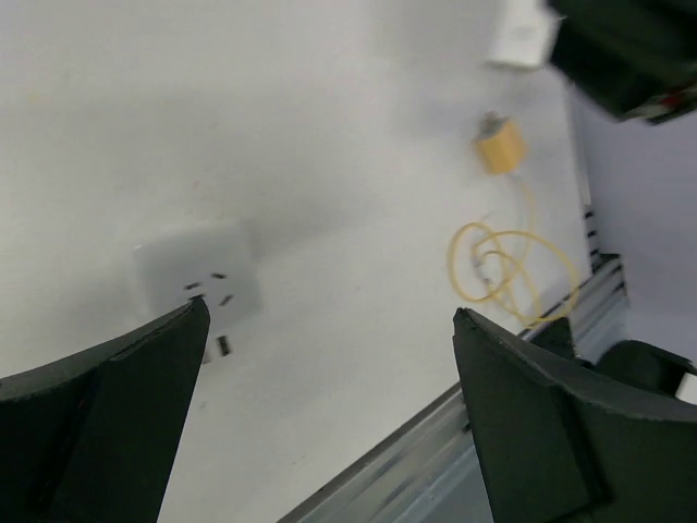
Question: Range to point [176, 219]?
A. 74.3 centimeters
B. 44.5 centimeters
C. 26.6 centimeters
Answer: C

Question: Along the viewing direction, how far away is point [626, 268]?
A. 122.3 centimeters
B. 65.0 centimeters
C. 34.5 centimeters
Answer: B

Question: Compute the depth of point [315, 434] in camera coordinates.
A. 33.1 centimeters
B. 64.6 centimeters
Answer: A

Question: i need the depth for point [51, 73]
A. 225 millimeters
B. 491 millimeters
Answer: A

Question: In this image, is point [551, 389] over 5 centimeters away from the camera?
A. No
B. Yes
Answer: B

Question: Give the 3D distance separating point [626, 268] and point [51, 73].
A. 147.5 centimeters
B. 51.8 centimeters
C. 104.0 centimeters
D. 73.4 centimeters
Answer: D

